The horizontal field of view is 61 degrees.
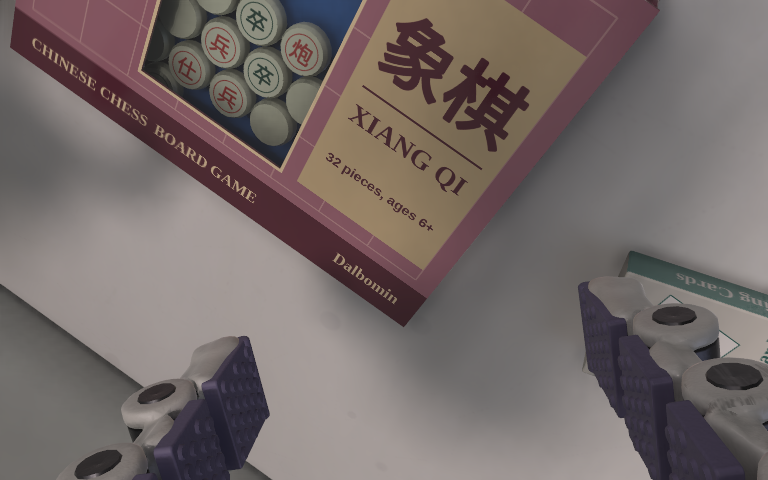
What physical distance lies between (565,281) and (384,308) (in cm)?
8.2

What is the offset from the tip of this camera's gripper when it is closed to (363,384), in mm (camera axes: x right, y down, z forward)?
(-19, 51, 227)

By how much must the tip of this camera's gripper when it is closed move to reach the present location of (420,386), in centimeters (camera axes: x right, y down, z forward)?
(1.3, 4.9, 21.1)

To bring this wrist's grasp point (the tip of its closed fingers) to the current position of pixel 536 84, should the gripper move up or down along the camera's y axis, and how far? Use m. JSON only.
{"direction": "up", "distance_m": 0.084}

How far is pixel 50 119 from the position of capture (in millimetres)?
362

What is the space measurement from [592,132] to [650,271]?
0.060 metres

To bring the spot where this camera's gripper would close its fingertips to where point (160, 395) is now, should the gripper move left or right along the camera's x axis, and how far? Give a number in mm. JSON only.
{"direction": "left", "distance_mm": 53}

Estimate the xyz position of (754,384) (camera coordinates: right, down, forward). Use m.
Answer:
(0.055, 0.021, 0.098)

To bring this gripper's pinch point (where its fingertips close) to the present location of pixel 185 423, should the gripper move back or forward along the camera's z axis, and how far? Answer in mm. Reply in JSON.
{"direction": "back", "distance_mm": 22}

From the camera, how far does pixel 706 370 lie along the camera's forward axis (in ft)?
0.343

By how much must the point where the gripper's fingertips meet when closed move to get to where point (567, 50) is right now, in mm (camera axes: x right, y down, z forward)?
(54, -93, 71)

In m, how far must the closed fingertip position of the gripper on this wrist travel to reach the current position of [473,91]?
0.125

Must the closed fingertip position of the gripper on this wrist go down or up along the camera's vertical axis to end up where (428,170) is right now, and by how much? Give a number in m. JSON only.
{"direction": "up", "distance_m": 0.058}

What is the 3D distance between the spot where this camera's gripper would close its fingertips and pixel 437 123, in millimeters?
126

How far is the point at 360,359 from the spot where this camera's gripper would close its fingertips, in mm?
222

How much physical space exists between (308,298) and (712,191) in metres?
0.203

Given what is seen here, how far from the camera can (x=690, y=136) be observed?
0.798 ft

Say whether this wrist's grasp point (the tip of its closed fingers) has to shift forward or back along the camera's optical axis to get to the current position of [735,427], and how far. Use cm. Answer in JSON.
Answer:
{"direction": "back", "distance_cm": 5.5}

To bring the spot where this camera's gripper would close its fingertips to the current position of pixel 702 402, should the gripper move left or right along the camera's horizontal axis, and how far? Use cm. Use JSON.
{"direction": "right", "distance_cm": 4.1}

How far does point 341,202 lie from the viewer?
0.281 metres
